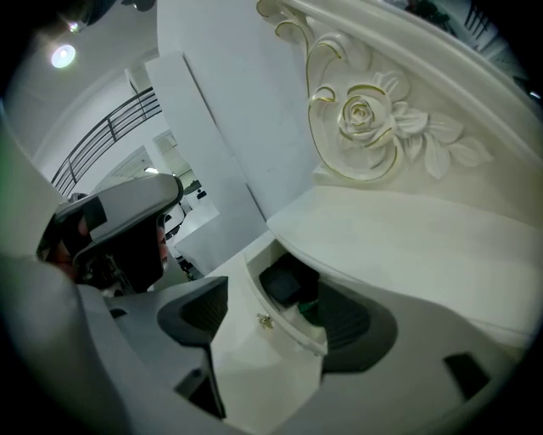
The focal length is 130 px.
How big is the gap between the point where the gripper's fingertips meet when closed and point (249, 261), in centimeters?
6.8

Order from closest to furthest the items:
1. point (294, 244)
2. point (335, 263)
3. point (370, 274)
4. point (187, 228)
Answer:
point (370, 274) < point (335, 263) < point (294, 244) < point (187, 228)

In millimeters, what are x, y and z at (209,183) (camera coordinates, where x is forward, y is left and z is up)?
(709, 367, 194)

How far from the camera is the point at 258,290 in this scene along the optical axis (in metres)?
0.127

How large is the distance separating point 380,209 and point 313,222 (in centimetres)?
7.9

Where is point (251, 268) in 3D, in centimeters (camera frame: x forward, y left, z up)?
(17.0, 2.8, -7.3)

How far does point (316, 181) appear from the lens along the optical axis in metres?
0.220

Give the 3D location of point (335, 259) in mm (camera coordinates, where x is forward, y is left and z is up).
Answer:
(100, -55, -38)

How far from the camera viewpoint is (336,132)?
0.135 meters

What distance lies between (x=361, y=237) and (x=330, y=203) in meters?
0.073

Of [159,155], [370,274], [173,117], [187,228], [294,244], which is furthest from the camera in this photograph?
[159,155]

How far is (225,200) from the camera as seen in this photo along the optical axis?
0.768 meters

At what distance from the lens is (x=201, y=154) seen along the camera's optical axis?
0.652 m

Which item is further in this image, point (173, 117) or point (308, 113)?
point (173, 117)

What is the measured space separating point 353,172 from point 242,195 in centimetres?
73.1

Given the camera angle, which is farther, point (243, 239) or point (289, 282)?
point (243, 239)

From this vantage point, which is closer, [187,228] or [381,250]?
[381,250]

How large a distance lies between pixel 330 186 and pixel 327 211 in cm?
6.7

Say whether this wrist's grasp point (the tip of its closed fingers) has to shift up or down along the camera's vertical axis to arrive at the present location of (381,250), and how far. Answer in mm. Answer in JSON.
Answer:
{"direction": "up", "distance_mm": 25}

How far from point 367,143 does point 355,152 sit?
2.2 centimetres

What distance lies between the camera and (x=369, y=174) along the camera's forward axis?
0.135m

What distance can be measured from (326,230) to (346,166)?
0.098m

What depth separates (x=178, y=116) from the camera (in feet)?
1.726

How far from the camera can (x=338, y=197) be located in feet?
0.551

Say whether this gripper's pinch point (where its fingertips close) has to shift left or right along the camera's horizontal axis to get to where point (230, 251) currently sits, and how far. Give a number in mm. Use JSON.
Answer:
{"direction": "left", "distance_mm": 273}

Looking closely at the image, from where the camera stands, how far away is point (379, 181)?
12.9cm

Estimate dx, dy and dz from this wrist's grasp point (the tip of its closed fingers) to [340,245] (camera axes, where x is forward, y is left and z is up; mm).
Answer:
(2, -71, 25)
